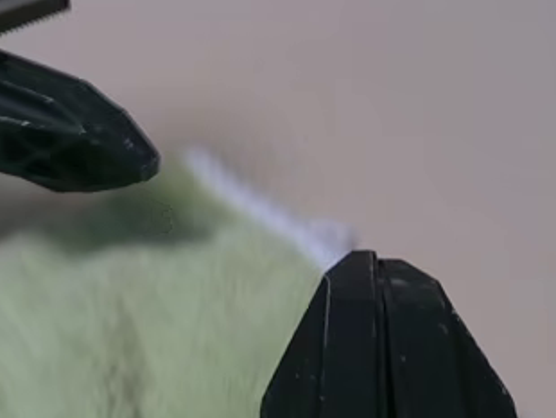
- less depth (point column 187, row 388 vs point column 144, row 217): point column 187, row 388
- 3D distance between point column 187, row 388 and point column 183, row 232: 2.6 inches
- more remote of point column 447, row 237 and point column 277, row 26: point column 277, row 26
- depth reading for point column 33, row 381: 8.0 inches
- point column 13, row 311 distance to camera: 9.1 inches
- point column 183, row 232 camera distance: 9.6 inches
